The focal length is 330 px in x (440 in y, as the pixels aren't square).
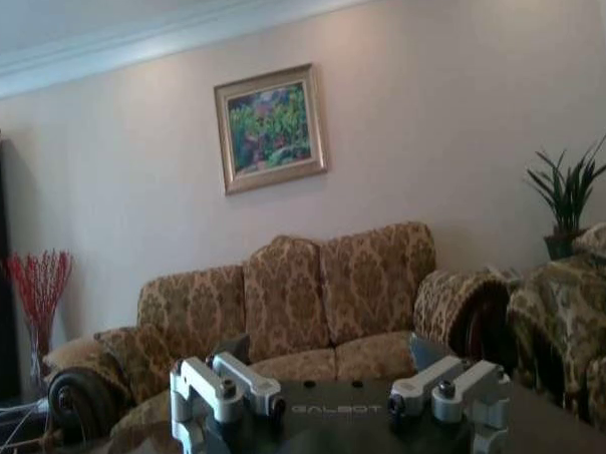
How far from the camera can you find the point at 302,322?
2110mm

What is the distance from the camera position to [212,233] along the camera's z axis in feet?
8.464

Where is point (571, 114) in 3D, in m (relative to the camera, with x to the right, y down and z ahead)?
(2.016, -0.632, 2.410)

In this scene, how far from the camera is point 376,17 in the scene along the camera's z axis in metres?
2.583

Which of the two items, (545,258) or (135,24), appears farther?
(135,24)

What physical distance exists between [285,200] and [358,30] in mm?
1165

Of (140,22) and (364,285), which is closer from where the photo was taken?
(364,285)

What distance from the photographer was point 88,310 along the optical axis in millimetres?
2599

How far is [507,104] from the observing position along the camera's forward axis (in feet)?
8.079

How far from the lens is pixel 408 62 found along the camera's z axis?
8.345 feet

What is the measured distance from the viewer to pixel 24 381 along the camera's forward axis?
102.43 inches

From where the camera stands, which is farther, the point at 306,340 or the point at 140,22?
the point at 140,22

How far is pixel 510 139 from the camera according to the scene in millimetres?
2447

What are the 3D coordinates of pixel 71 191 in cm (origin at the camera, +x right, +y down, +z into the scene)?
(-189.0, -21.4, 268.8)

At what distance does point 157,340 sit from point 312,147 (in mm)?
1499

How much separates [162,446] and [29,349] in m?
2.407

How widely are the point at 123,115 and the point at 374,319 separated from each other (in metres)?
2.315

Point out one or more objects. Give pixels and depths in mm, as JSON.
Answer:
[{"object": "dark tabletop", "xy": [547, 441], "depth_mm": 608}]
